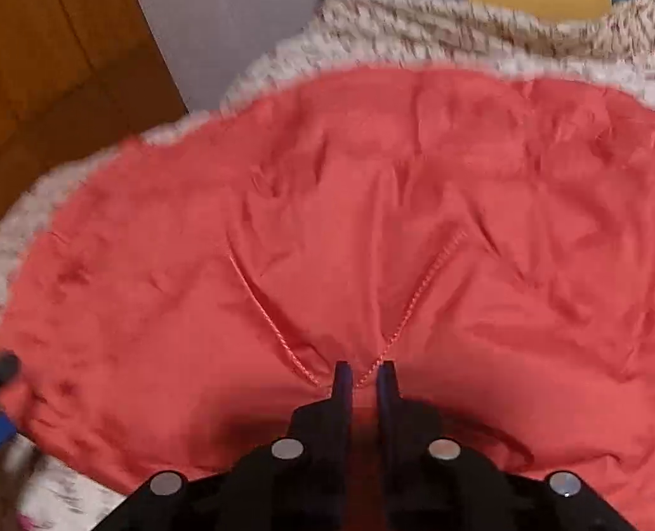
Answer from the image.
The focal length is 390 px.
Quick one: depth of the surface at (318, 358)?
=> Roughly 14.6 cm
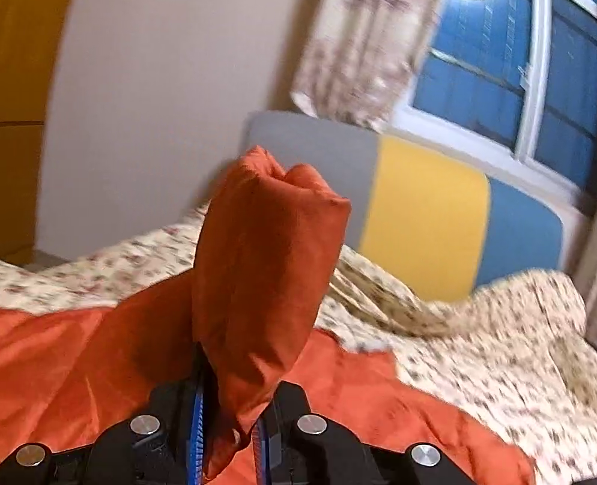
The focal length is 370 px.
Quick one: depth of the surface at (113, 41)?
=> Roughly 121.4 cm
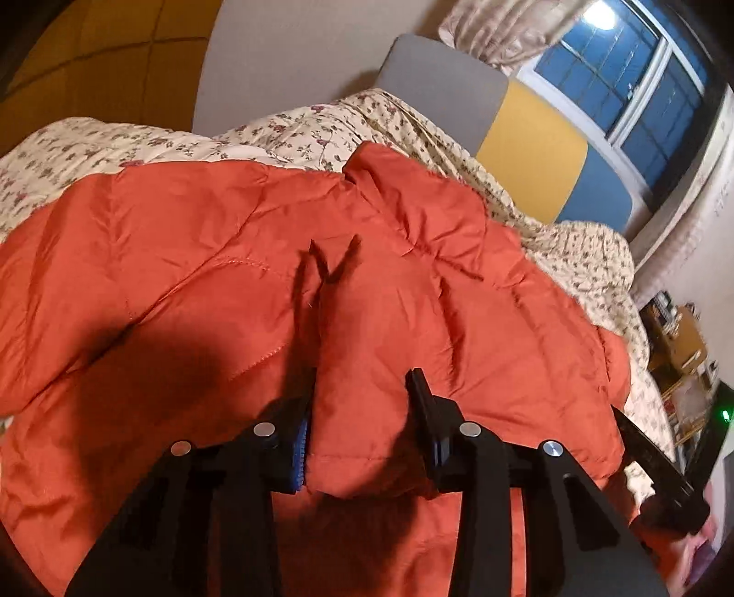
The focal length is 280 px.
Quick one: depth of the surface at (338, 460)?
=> Roughly 8.1 cm
